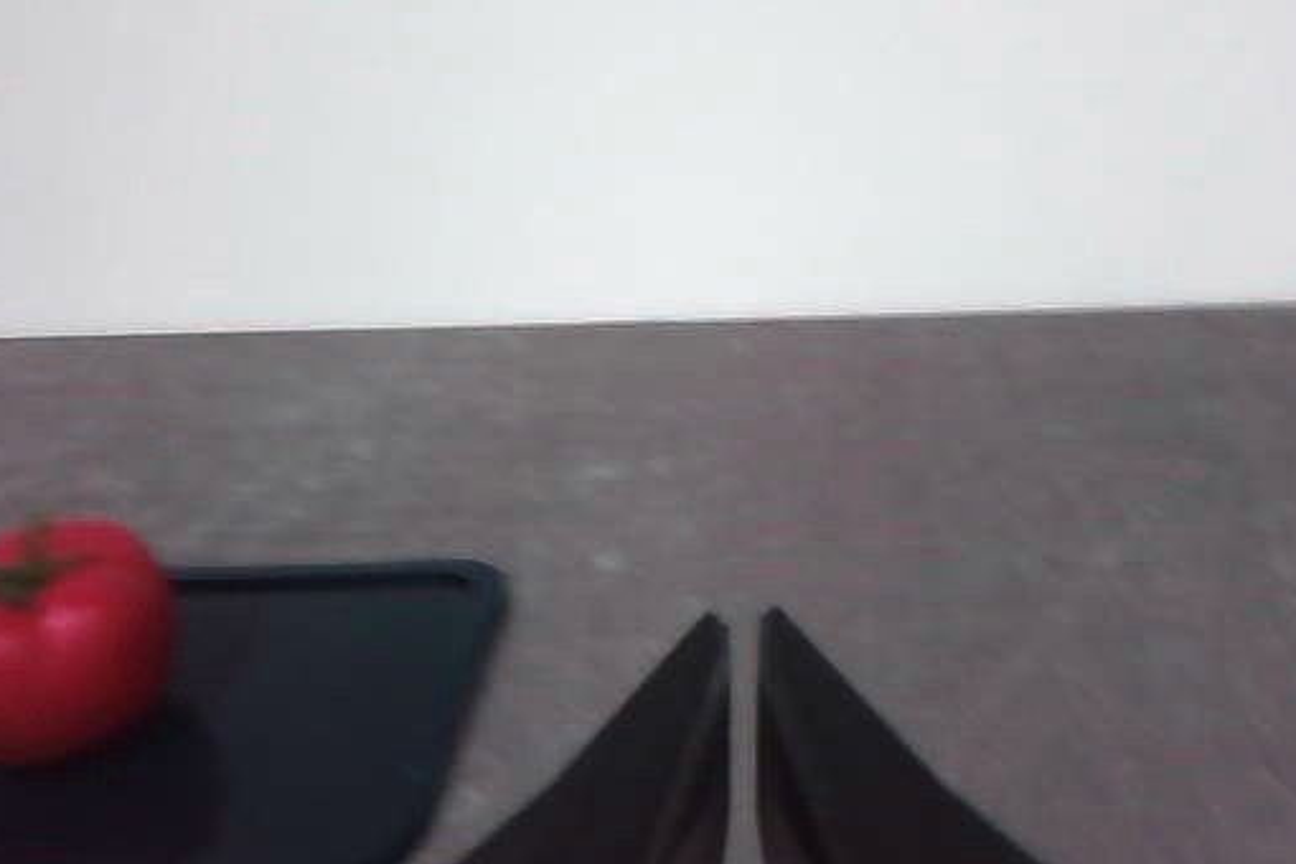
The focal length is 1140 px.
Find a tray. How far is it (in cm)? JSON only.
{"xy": [311, 748], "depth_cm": 38.2}
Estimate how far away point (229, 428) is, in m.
0.611
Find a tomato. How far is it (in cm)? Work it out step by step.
Pixel: (36, 636)
Edge pixels: (14, 527), (71, 753)
Size in pixels = sqrt((71 - 14)**2 + (753 - 527)**2) = 233 px
True size ~ 7.9 cm
Distance = focal length * true size / size in pixels = 1140 * 7.9 / 233 = 38.7 cm
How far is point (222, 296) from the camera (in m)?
0.725
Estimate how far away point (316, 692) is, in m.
0.409
